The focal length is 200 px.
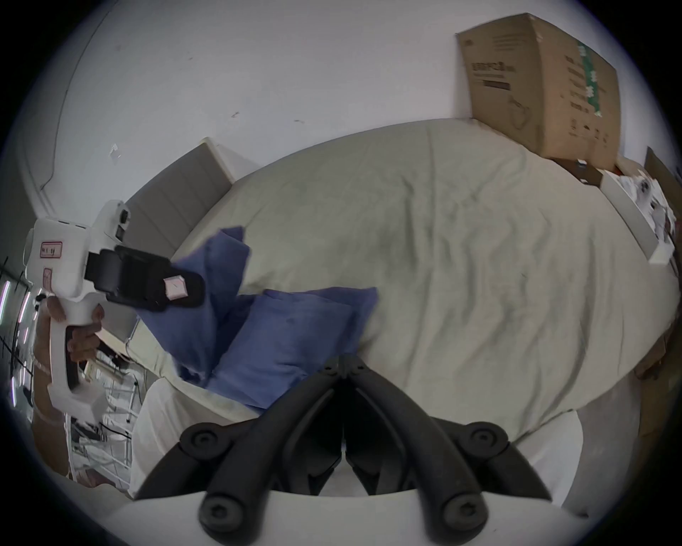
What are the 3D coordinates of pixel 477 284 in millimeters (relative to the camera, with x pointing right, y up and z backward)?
(170, -14, -214)

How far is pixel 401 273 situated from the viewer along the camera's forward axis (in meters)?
0.265

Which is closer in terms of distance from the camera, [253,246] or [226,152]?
[253,246]

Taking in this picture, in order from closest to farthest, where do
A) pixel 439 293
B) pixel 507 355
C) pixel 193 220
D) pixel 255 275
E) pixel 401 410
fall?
pixel 401 410 < pixel 507 355 < pixel 439 293 < pixel 255 275 < pixel 193 220

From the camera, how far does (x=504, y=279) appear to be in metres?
0.204

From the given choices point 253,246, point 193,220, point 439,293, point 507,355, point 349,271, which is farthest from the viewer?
point 193,220

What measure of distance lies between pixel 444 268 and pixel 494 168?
36.2 centimetres

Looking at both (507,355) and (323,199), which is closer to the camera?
(507,355)

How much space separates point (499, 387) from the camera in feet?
0.457

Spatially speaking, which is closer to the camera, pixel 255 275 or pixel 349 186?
pixel 255 275

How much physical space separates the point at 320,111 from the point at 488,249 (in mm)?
1063

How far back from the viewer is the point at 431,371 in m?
0.178

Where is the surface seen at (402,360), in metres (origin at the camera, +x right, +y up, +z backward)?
(0.065, -0.092, -0.195)

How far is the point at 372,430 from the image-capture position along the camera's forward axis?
6.2cm

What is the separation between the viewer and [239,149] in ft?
3.316

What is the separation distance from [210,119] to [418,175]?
4.222 feet

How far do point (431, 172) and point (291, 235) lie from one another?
0.354 m

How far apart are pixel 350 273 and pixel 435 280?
12.1 centimetres

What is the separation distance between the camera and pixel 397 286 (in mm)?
254

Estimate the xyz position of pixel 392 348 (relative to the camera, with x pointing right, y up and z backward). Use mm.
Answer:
(56, -82, -208)

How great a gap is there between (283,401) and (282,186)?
0.718m

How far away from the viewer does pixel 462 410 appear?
0.142 metres

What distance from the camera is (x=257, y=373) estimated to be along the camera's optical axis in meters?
0.184
